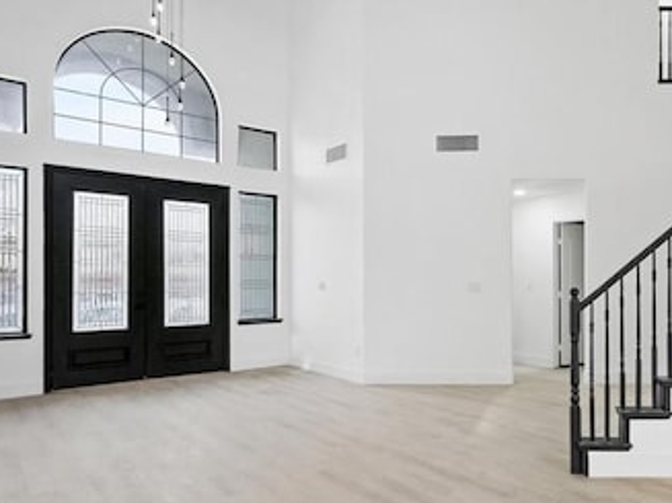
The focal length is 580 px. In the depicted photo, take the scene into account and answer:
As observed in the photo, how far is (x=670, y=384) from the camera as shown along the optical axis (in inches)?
128

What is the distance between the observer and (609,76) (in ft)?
21.8

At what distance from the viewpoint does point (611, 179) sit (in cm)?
662

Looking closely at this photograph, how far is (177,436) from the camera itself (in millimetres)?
5137

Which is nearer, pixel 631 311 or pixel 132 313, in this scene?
pixel 631 311

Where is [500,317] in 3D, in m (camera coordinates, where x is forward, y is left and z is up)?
(6.84, -2.03, -0.81)

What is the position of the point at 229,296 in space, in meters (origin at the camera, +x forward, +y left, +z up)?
(8.67, 1.40, -0.65)

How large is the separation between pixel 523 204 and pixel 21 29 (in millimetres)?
6735

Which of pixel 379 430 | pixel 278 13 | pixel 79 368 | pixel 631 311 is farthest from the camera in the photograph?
pixel 278 13

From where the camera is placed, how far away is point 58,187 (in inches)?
298

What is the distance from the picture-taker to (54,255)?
7511mm

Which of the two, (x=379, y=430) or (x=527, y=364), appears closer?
(x=379, y=430)

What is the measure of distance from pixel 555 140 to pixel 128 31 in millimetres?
5562

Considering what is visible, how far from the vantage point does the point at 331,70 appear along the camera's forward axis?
26.6 feet

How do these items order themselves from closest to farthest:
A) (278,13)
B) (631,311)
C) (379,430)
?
(379,430)
(631,311)
(278,13)

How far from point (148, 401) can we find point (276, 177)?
3.77 meters

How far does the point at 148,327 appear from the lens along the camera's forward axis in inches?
318

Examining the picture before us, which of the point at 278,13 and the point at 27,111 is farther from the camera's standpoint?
the point at 278,13

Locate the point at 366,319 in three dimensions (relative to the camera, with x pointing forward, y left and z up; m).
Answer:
(7.26, -0.43, -0.85)

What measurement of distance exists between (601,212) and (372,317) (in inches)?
122

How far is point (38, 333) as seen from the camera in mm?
7368

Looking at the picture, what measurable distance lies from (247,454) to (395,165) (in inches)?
159

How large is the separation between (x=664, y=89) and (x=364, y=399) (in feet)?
17.0
